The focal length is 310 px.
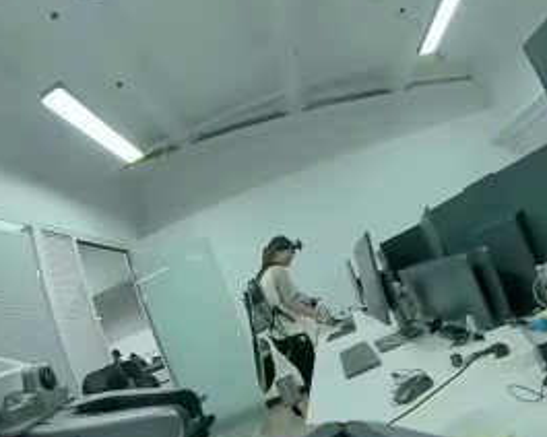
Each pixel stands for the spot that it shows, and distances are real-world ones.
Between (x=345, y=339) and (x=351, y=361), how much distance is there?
1.804 ft

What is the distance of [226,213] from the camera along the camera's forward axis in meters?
3.849

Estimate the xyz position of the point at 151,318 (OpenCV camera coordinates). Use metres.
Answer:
(-1.456, 1.124, 3.556)

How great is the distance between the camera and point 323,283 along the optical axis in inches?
135.00

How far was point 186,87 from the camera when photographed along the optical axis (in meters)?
3.445

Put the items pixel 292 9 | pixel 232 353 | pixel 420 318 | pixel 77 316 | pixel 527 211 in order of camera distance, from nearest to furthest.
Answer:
pixel 527 211
pixel 420 318
pixel 77 316
pixel 292 9
pixel 232 353

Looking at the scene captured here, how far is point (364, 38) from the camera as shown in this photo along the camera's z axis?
3.238 m

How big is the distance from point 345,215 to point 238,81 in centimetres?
198.8

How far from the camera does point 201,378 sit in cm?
330.4

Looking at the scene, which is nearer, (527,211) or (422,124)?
(527,211)

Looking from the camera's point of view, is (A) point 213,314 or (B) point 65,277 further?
(A) point 213,314

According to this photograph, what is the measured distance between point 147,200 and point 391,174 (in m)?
3.080

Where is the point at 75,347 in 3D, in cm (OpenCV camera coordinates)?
(-155.0, 91.3, 216.6)

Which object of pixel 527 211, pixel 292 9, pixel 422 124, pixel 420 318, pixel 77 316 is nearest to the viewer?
pixel 527 211

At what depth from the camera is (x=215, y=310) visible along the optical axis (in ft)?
11.555

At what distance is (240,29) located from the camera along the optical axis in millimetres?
2876

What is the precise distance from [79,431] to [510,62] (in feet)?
15.349

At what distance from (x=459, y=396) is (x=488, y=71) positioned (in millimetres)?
4677

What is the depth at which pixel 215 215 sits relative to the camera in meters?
3.860

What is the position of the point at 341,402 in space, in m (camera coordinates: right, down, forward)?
(0.166, 0.497, 0.735)

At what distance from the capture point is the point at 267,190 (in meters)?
3.844

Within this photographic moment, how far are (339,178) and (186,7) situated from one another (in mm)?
2387

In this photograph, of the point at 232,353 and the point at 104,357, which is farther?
the point at 232,353
